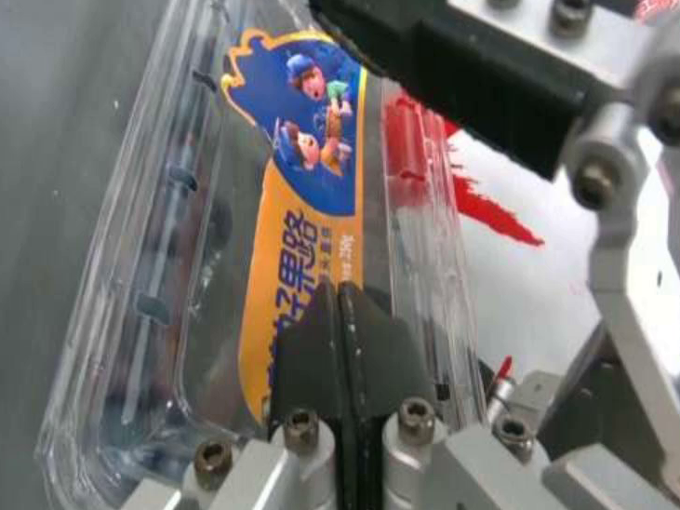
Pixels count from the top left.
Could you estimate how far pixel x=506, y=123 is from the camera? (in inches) It's 2.8 in away.
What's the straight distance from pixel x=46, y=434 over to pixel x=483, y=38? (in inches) Around 4.5 in, point to point.
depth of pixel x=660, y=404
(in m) Pixel x=660, y=404 sits about 0.072 m away.
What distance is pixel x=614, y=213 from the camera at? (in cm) 6.3 cm from the camera.
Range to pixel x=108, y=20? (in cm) The camera is 15.9 cm from pixel x=108, y=20.
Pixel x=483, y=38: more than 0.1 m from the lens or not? No.
